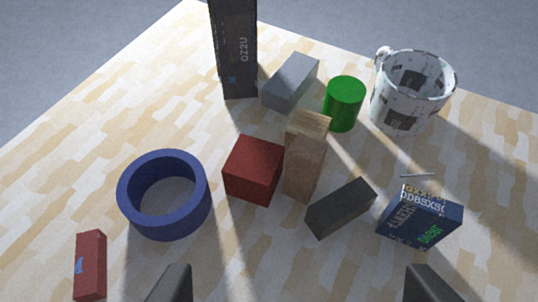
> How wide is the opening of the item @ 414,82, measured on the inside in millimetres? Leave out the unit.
91
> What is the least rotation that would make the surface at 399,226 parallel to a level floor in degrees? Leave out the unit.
90
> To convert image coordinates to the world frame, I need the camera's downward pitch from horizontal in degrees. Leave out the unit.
55
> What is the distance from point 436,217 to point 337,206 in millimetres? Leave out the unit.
98
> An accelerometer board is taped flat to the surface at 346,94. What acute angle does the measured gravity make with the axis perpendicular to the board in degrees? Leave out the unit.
0
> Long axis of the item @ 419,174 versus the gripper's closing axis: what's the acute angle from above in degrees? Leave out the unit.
5
